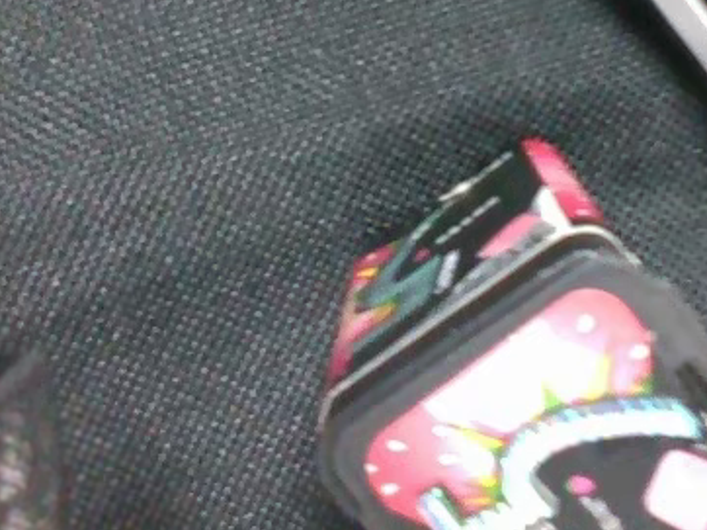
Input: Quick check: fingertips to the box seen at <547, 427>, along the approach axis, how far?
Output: 0.005 meters
